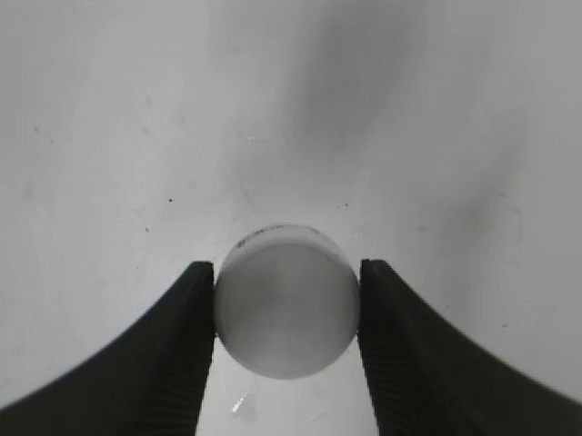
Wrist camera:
1. Taking depth into account, what's the distance between pixel 560,313 and the small round white cap at 286,298? Reply in plain English.
14.6 centimeters or so.
2. In this picture, how far from the camera is the small round white cap at 286,298? Reply in plain English.
Somewhere near 11.7 centimeters.
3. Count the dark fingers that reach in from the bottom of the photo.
There are two dark fingers.
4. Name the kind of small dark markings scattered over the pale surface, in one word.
Specks
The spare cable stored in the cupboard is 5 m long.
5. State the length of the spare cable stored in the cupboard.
5 m
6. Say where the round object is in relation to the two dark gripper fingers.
The round object is between the two dark gripper fingers.
7. Could you estimate how far pixel 261,317 is from the camera? Reply in plain English.
It's about 11.8 centimeters away.
